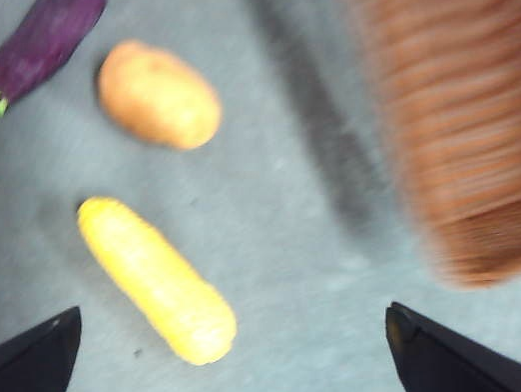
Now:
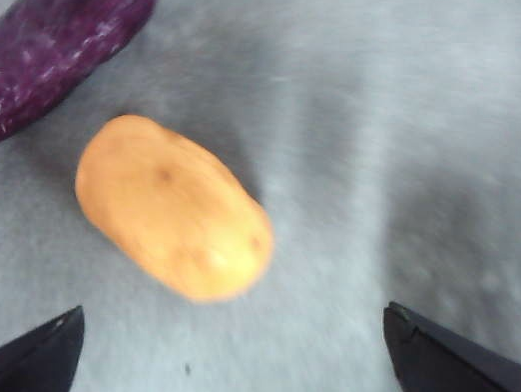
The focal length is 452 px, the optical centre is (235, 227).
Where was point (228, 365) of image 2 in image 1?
[217, 196]
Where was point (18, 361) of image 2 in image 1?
on the gripper
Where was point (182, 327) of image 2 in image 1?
[181, 179]
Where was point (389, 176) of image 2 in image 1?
[269, 73]
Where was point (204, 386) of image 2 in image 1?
[207, 211]
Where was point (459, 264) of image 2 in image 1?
[328, 117]
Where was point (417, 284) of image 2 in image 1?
[309, 132]
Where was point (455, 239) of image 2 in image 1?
[320, 103]
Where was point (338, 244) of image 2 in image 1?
[255, 116]
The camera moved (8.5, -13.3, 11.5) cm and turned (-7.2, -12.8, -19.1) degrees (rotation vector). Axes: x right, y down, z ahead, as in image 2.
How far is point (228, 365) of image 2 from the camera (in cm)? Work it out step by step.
Match in image 1: (217, 196)
Lens distortion: small
Corrected for the turn = (217, 196) rotated by (7.2, 12.8, 19.1) degrees = (339, 151)
Parallax in y = 151 - 365 = -214 px
Pixels from centre = 151 - 227 = -76 px
Depth = (focal length · move down - pixels from centre · move ahead) / parallax = (452 · (-13.3) - (-76) · 11.5) / (-214) = (-6011.6 - (-874)) / (-214) = -5137.6 / (-214) = 24.0 cm
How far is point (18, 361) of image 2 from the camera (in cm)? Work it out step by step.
Match in image 1: it moves with the camera, so can't triangulate
Depth by eye ≈ 9.7 cm
